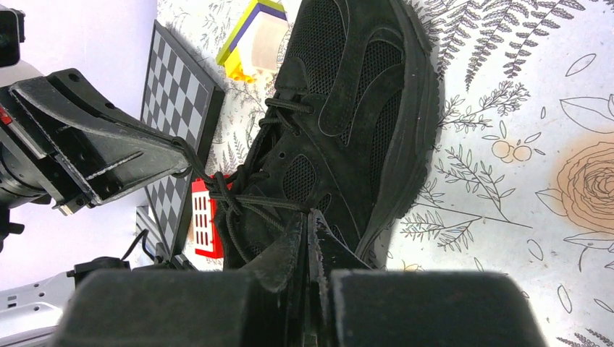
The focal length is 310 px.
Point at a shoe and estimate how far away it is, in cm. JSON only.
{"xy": [335, 162], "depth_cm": 17.6}
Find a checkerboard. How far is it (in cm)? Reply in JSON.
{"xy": [182, 94], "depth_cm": 47.3}
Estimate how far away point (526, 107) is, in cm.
16.0
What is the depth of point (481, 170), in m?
0.177
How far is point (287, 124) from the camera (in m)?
0.184
